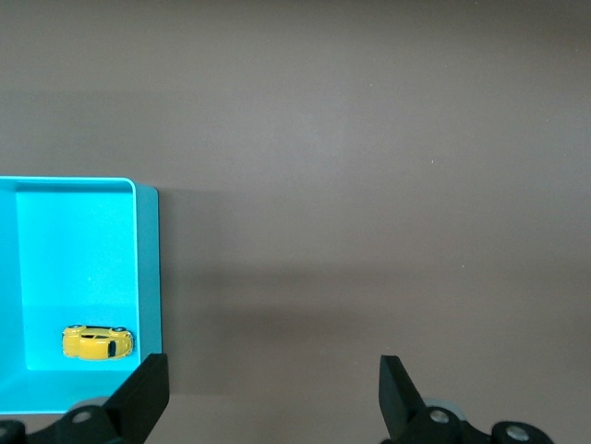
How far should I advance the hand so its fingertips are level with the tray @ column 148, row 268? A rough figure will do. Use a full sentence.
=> In the gripper's forward direction, the gap from the tips to the tray @ column 148, row 268 measures 14 inches.
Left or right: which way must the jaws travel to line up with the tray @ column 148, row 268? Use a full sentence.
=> With the gripper as reference, the tray @ column 148, row 268 sits to the left.
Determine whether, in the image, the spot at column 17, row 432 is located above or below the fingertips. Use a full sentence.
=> In the image, the spot at column 17, row 432 is below the fingertips.
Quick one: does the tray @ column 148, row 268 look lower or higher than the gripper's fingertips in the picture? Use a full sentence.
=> In the picture, the tray @ column 148, row 268 appears higher than the gripper's fingertips.
